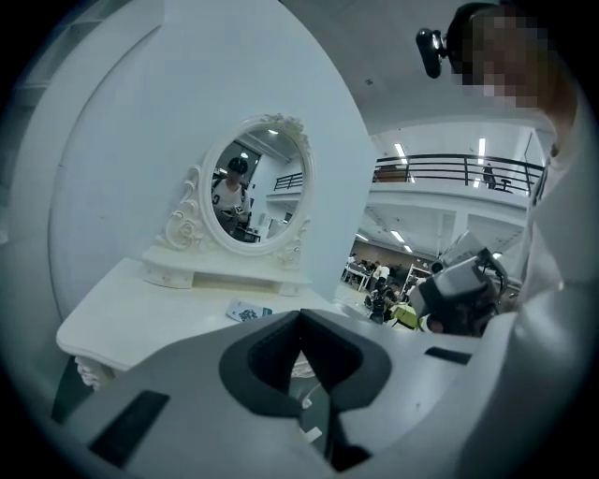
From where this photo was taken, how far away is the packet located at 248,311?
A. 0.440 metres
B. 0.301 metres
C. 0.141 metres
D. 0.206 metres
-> A.
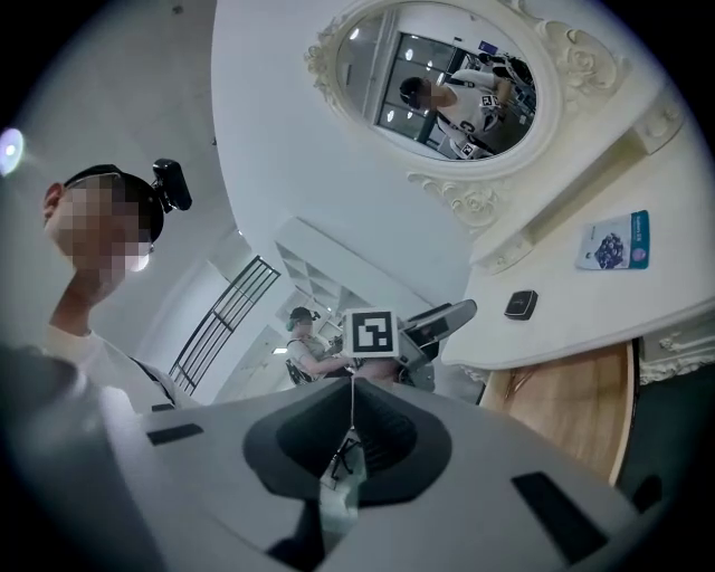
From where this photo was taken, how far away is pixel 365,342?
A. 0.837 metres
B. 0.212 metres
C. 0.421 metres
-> B.
